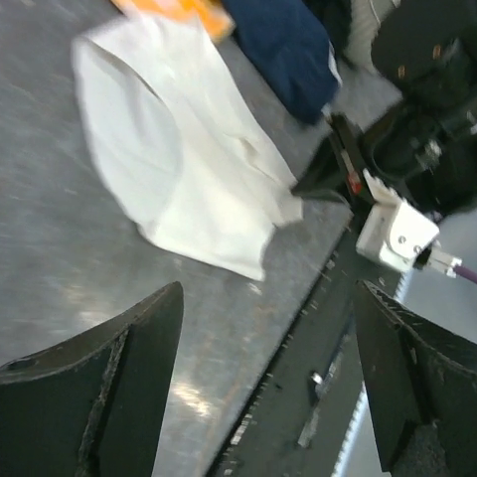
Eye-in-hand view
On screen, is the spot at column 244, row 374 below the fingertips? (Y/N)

Y

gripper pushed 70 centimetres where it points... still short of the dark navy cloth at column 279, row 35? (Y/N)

N

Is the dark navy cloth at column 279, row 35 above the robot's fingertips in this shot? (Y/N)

Y

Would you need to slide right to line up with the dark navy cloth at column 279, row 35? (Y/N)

Y

